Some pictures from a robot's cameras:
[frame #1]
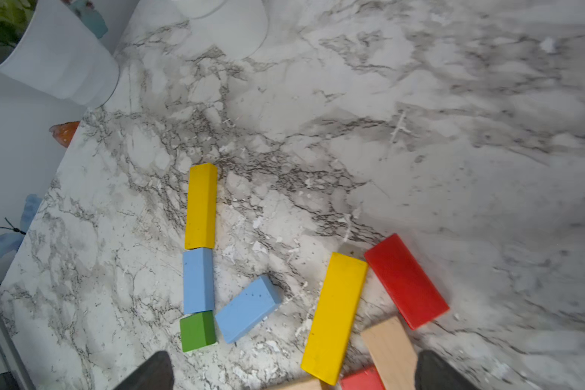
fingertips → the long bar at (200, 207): 0.217 m.
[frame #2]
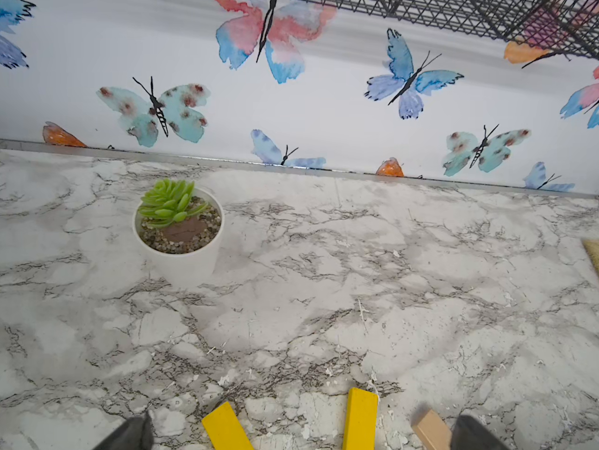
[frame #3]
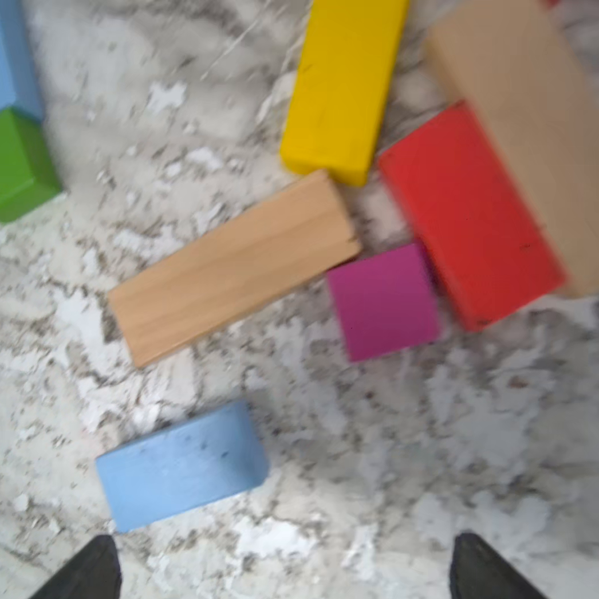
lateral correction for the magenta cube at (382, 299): Right.
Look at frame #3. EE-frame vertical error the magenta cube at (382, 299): 0.044 m up.
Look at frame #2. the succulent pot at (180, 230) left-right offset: 0.118 m left.
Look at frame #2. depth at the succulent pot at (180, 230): 0.323 m.
